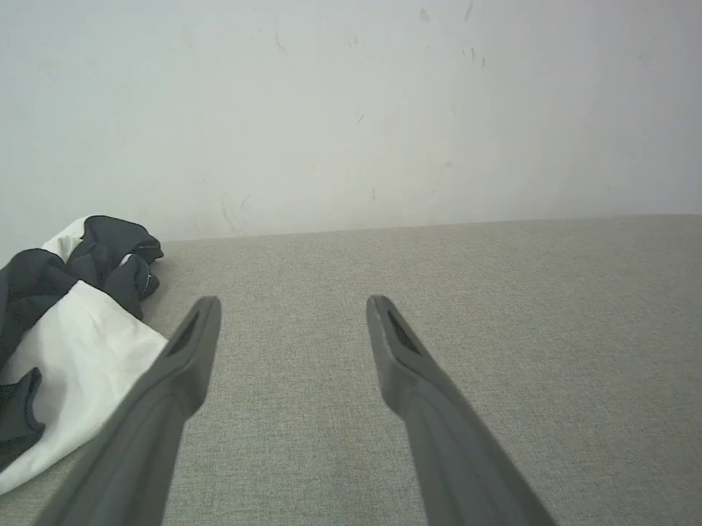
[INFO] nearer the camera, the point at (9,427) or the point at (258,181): point at (9,427)
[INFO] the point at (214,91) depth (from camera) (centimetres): 50.1
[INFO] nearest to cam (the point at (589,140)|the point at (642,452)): point at (642,452)
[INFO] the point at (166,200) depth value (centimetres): 58.1
